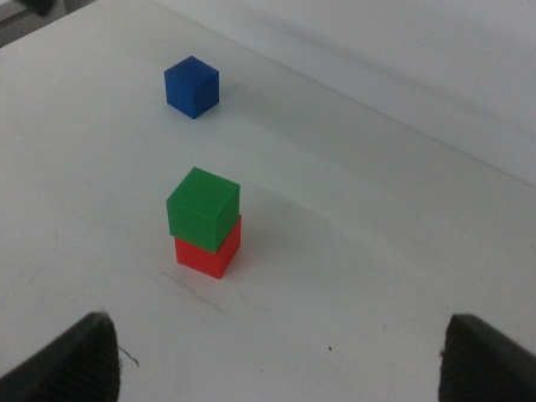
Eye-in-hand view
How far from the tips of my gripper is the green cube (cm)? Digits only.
37.7
